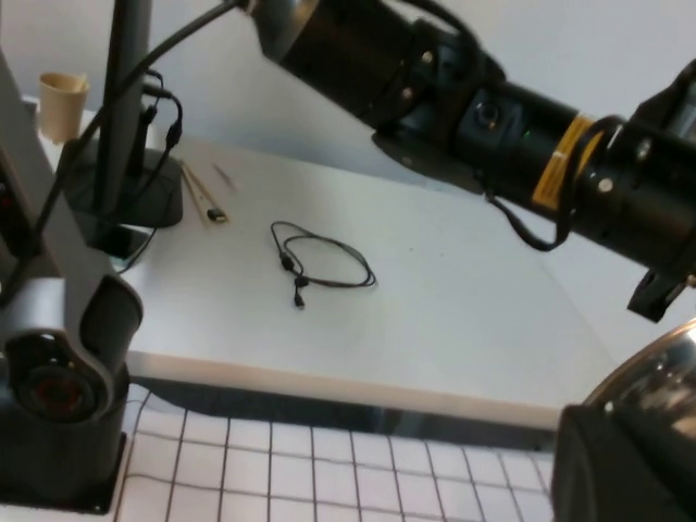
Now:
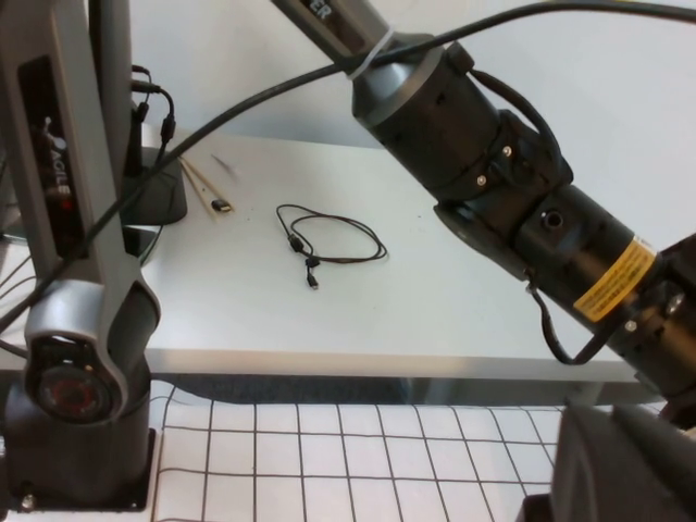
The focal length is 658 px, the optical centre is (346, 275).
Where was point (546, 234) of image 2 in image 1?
moved
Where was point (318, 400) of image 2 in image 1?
[293, 421]
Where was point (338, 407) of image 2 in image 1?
[312, 429]
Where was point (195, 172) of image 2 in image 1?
[194, 179]
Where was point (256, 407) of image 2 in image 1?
[229, 421]
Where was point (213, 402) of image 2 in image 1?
[187, 412]
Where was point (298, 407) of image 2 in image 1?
[272, 425]
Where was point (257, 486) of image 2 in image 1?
[222, 502]
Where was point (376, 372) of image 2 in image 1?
[353, 398]
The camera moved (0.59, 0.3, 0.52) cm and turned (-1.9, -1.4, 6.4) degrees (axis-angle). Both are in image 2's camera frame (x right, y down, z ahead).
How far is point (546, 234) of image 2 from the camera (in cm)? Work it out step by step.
In image 1: it moved, so can't triangulate
Estimated depth ≈ 35.2 cm
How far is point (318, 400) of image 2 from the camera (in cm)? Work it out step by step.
In image 1: (293, 421)
Lens distortion: small
Corrected for the turn = (293, 421) rotated by (1.9, 1.4, -6.4) degrees = (325, 402)
Parallax in x = 325 − 318 = 7 px, too small to triangulate
Estimated depth ≈ 66.3 cm
